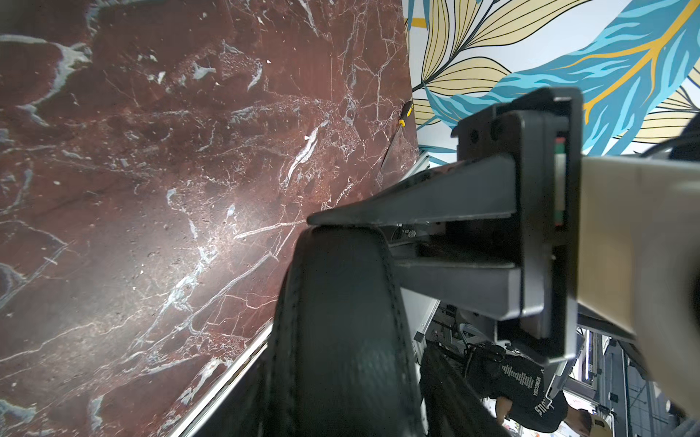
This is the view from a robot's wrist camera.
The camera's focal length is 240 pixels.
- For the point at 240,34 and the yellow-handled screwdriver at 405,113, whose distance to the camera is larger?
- The yellow-handled screwdriver at 405,113 is deeper.
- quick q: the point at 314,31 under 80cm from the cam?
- Yep.
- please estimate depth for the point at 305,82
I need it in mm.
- About 356mm.
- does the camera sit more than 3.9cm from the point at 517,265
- Yep.
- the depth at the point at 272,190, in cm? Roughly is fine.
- Depth: 34cm.
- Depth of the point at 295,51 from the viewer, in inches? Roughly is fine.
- About 13in from the camera.
